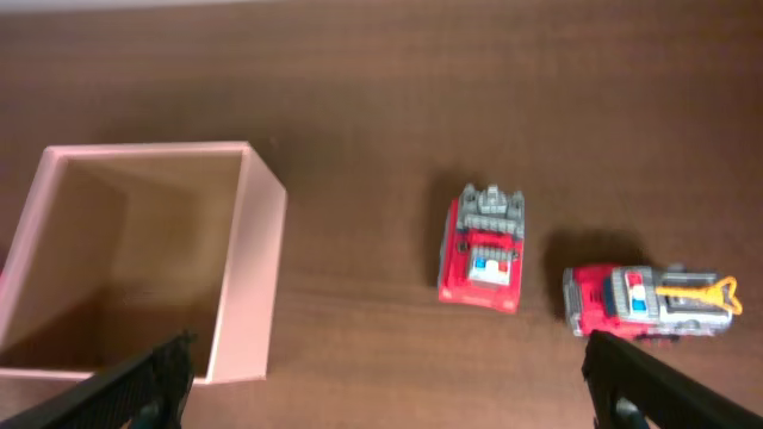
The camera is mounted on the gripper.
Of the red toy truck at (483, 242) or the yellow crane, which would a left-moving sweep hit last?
the red toy truck
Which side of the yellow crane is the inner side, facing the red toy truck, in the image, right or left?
left
